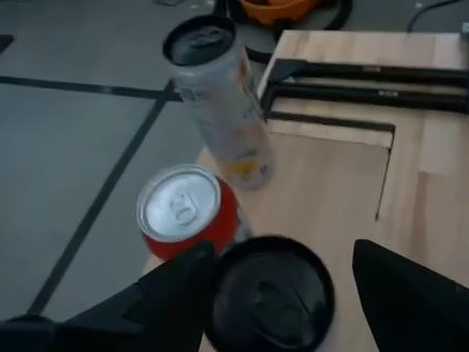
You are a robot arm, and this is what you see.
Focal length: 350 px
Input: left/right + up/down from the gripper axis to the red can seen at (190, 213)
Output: Left by 4.9 cm; down by 2.4 cm
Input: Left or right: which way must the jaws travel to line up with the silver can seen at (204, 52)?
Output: Left
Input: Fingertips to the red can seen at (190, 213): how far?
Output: About 10.9 cm
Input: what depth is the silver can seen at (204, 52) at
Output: About 23.2 cm
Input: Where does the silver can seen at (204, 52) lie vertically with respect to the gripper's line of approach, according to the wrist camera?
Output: Up by 6.7 cm
